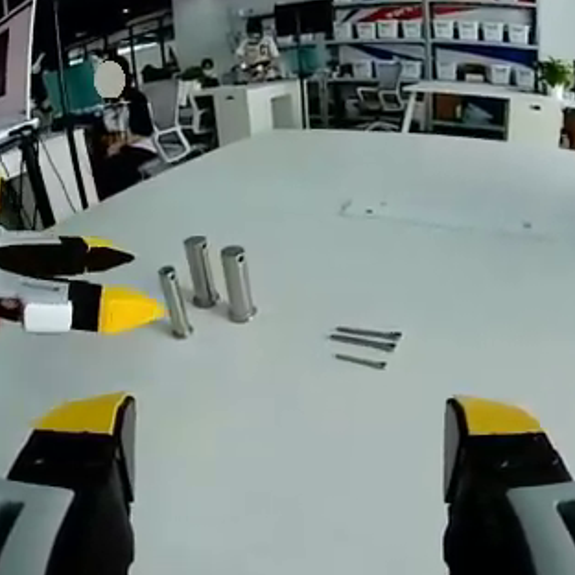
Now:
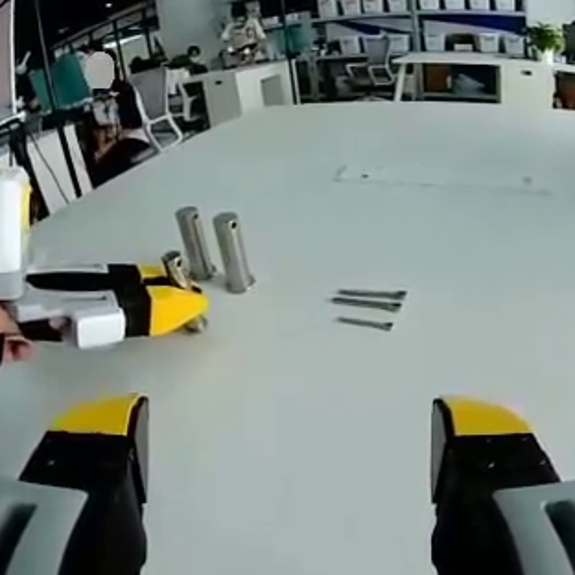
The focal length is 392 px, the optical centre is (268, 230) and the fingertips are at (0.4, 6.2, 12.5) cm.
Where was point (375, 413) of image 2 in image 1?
[364, 448]
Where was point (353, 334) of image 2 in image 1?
[348, 371]
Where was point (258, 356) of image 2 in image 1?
[256, 386]
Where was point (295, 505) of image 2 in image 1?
[285, 528]
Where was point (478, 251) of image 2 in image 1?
[474, 295]
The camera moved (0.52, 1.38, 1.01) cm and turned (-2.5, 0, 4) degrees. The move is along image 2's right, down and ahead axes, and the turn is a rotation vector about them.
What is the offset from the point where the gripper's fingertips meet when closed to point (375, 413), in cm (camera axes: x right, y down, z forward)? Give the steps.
Match in image 1: (364, 448)
Lens distortion: too large to triangulate
Estimated depth ≈ 19.6 cm
Right of the camera ≈ 5.9 cm
Down from the camera ≈ 10.3 cm
From the fingertips = (right, down, depth) - fingertips = (5.9, 10.3, 19.6) - (0.4, 6.2, 12.5) = (5.5, 4.1, 7.1) cm
Between the fingers? no
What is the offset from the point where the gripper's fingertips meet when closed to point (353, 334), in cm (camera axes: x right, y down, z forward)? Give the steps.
Match in image 1: (348, 371)
Lens distortion: too large to triangulate
Estimated depth ≈ 25.7 cm
Right of the camera ≈ 5.8 cm
Down from the camera ≈ 7.1 cm
From the fingertips = (right, down, depth) - fingertips = (5.8, 7.1, 25.7) - (0.4, 6.2, 12.5) = (5.4, 0.9, 13.2) cm
Between the fingers? no
